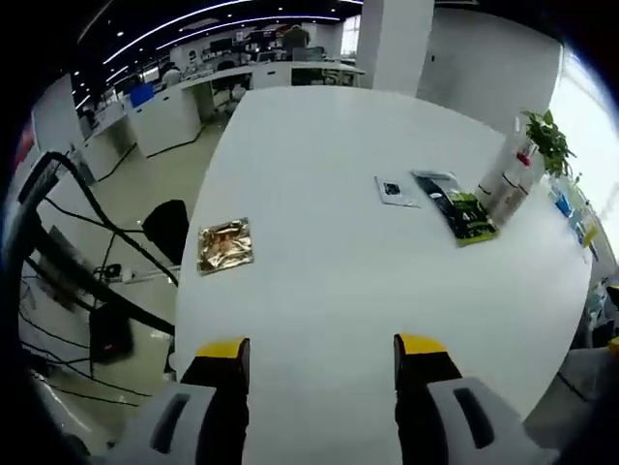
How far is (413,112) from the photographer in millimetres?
564

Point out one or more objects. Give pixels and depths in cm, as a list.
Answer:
- broad white counter [339, 270]: 19.8 cm
- crinkled gold foil sachet [224, 245]: 20.8 cm
- small white card [394, 192]: 27.3 cm
- flat dark green-and-black packet [456, 207]: 26.0 cm

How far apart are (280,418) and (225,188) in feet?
0.93

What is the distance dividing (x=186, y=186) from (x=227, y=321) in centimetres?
176.5

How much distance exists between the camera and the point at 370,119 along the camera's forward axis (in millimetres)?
451

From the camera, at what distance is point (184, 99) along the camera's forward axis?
56.91 inches

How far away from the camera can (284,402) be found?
0.12 meters

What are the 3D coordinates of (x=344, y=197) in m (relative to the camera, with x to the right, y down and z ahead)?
(0.034, -0.062, 0.260)

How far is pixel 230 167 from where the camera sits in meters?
0.29

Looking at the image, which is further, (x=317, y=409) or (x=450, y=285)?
(x=450, y=285)

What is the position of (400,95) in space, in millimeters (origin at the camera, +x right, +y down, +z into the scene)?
(413, -751, 761)

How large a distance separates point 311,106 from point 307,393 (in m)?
0.63

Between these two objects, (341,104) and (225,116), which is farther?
(225,116)

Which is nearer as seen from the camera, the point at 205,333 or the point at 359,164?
the point at 205,333

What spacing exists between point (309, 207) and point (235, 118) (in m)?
0.41

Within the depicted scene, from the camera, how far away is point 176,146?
6.137 feet

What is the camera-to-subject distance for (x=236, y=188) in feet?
0.87

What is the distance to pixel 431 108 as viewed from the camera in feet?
2.32
